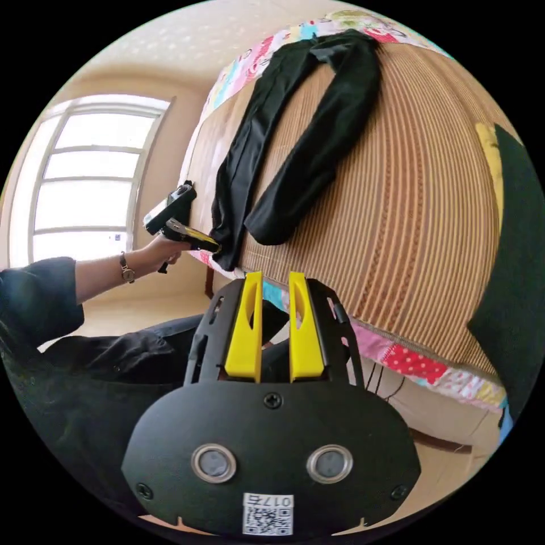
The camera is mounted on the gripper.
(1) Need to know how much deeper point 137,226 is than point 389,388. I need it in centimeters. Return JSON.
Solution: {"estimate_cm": 33.9}
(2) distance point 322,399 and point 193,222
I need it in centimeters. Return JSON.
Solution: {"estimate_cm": 73.8}
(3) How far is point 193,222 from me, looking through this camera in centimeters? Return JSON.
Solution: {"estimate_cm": 61.9}
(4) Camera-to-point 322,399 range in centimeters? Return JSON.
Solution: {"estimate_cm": 4.4}
